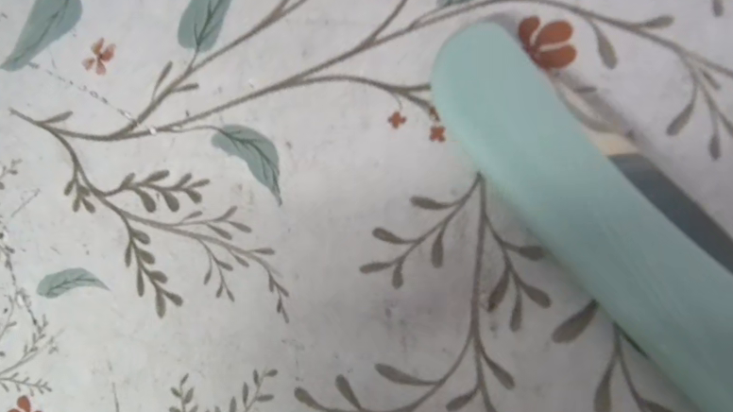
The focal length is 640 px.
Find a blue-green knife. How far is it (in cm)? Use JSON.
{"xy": [732, 352], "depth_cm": 11.6}
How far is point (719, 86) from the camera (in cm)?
13.1
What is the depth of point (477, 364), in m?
0.140
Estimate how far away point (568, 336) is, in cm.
13.5
